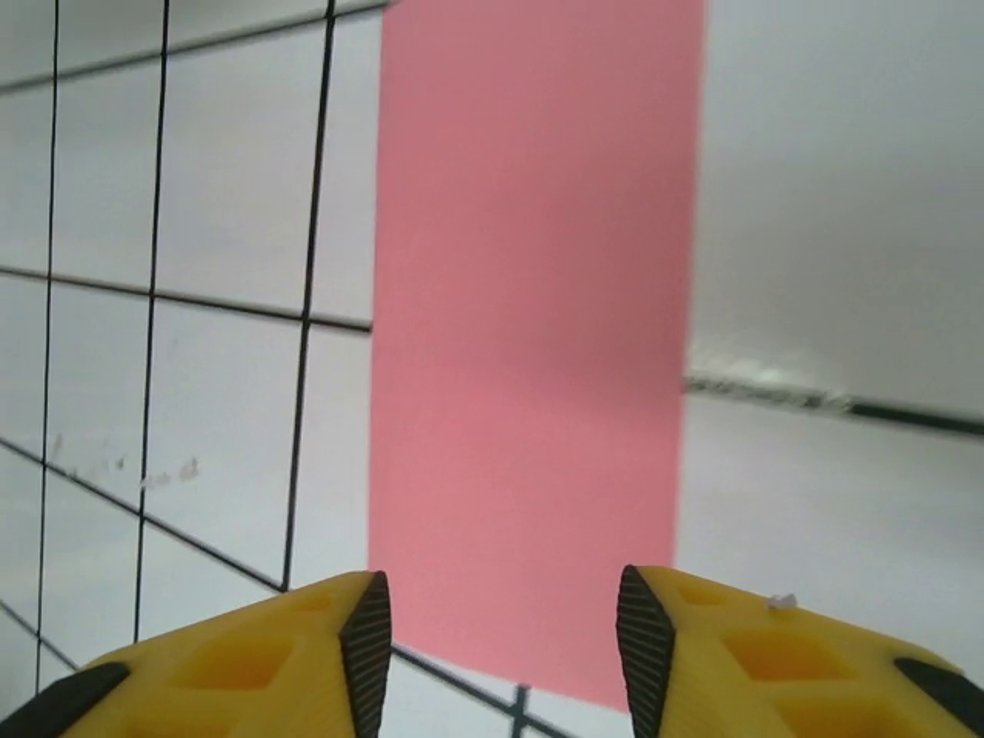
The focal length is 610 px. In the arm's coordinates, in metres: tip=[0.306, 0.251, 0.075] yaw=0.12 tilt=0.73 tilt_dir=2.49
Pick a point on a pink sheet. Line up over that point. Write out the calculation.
Pink sheet: at (538, 137)
Going straight down, the gripper lands at: (647, 517)
Offset right in the picture ~ -0.024 m
Offset up in the picture ~ 0.099 m
Picture right, in the arm's axes = (cos(yaw), sin(yaw)) = (cos(0.12), sin(0.12)) = (0.993, 0.120)
Picture up, in the arm's axes = (-sin(yaw), cos(yaw)) = (-0.120, 0.993)
Move = offset right * picture right + offset up * picture up = -0.024 * (0.993, 0.120) + 0.099 * (-0.120, 0.993) = (-0.036, 0.095) m
Target = tip + move = (0.306, 0.251) + (-0.036, 0.095) = (0.270, 0.346) m
Length of the move = sqrt((-0.036)**2 + 0.095**2) = 0.102 m
Lined up before the move (within 0.02 m)? 0.102 >= 0.02, so no
